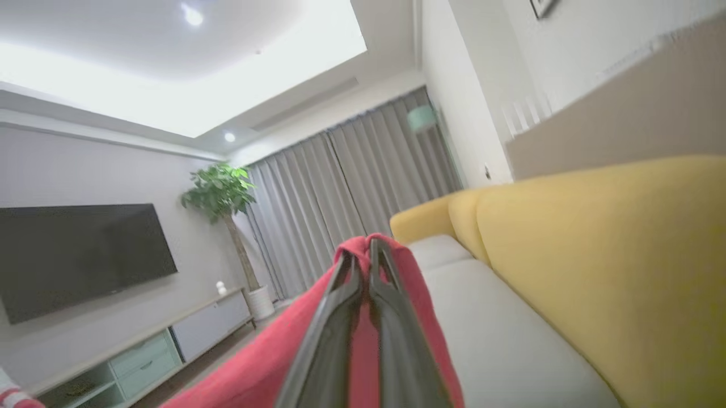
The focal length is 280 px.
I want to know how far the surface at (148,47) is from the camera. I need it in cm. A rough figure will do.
206 cm
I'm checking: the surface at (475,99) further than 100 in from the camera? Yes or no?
no
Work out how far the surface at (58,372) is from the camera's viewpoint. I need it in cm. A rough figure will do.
164 cm
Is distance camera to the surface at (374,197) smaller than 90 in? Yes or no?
no
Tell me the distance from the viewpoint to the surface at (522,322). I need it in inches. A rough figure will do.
30 in
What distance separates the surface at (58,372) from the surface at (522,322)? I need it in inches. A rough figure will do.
102 in
